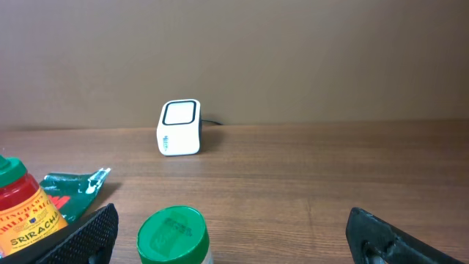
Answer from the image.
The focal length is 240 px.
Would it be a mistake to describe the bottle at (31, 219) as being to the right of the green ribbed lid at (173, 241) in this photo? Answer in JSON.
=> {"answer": "yes"}
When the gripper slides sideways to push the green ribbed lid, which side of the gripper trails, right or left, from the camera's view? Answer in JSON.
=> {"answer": "right"}
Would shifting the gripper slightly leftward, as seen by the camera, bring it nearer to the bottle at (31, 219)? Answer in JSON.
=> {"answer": "yes"}
